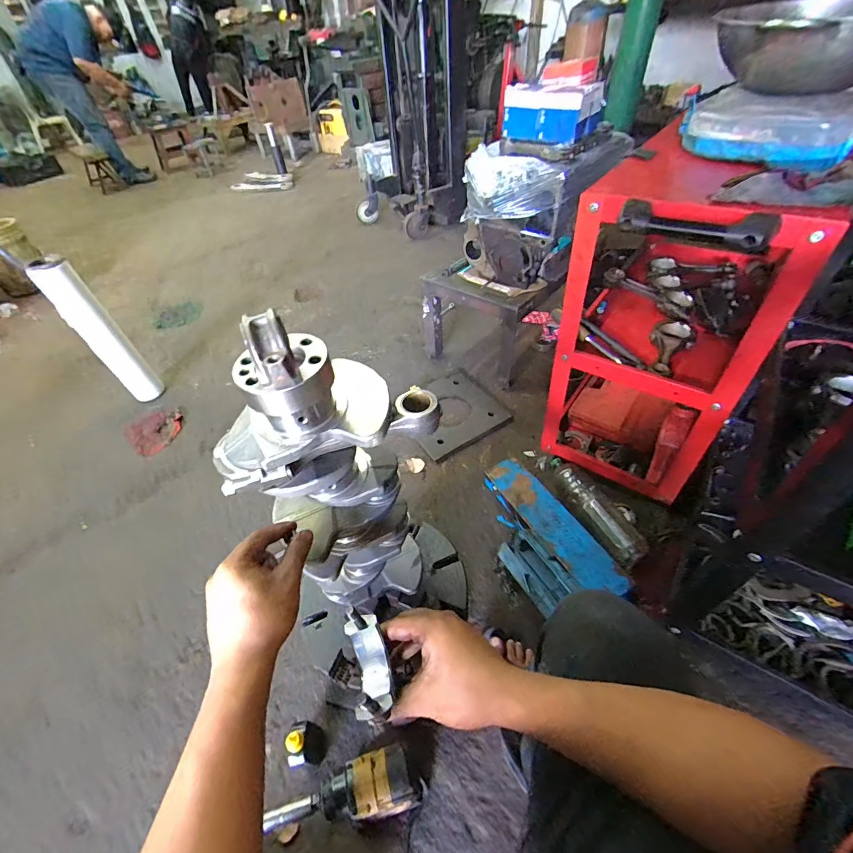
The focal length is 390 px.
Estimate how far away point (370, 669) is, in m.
0.322
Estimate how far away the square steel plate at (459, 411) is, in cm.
131.9
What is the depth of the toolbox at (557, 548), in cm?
96.3
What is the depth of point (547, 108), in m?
0.971
